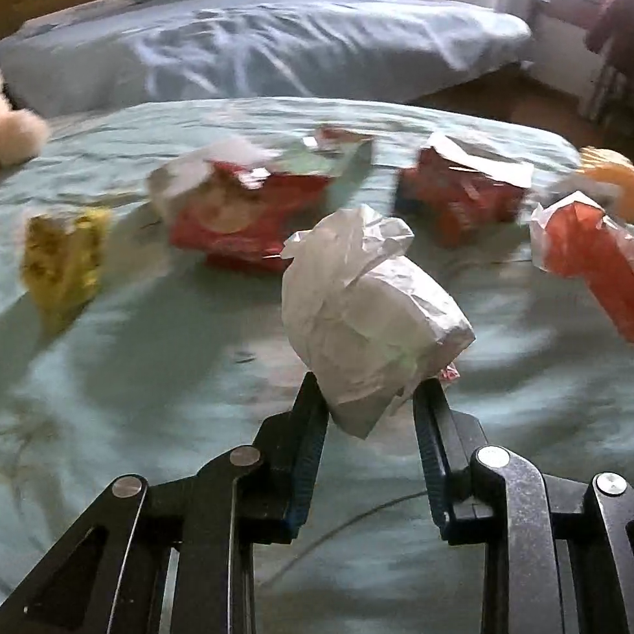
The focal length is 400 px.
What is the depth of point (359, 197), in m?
0.284
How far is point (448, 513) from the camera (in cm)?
6.6
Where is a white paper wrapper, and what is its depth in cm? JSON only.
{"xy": [370, 321], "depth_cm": 9.9}
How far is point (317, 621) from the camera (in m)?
0.102
